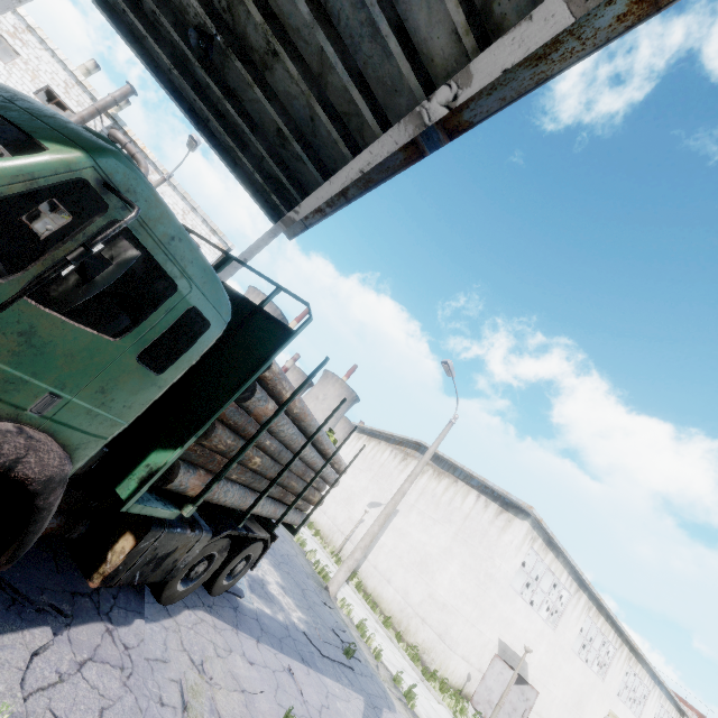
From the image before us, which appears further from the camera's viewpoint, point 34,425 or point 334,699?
point 334,699

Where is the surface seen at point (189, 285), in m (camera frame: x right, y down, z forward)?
(-1.40, -0.61, 2.96)

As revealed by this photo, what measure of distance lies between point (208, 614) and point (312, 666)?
9.62 ft

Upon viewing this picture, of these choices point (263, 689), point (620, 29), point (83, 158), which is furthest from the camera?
point (263, 689)

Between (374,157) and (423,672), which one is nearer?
(374,157)

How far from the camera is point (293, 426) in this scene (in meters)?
5.47

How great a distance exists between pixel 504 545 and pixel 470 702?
6.73m

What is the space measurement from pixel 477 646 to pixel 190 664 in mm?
15510

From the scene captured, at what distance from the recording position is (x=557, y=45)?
3.93 m

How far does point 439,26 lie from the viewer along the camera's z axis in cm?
495

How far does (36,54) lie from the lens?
21.1m

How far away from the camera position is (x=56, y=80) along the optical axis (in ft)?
70.8

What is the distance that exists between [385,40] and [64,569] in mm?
8887

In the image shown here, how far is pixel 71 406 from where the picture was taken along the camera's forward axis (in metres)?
2.67

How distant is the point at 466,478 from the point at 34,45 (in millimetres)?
35497

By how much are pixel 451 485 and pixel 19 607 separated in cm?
1967

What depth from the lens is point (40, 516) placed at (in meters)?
2.89

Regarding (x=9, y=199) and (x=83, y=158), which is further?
(x=9, y=199)

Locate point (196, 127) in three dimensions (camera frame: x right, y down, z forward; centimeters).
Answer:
(-447, -639, 990)

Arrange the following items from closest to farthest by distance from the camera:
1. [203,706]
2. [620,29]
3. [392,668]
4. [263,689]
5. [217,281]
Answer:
[217,281]
[620,29]
[203,706]
[263,689]
[392,668]

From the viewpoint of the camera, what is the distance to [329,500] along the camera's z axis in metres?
26.3

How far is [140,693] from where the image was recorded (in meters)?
4.02

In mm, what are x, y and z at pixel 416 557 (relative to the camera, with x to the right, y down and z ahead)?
(3023, 10359, 18781)
